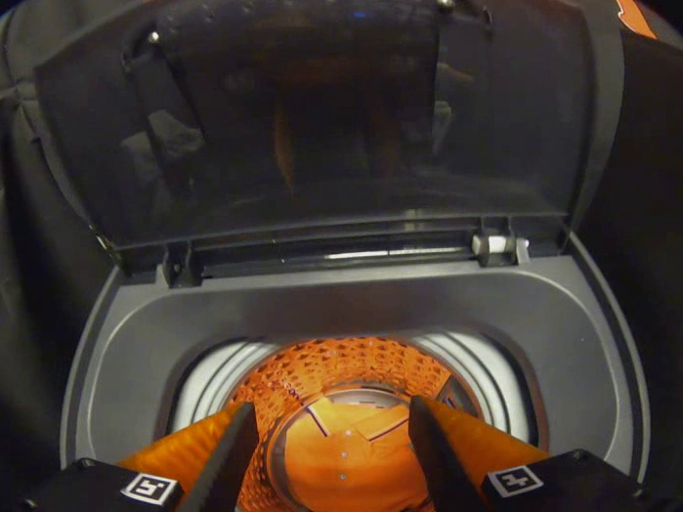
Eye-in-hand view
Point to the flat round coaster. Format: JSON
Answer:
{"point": null}
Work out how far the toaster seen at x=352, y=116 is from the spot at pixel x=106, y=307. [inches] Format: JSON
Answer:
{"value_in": null}
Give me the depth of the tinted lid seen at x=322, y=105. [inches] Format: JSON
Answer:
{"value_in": 5.9}
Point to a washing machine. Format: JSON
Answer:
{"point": [352, 310]}
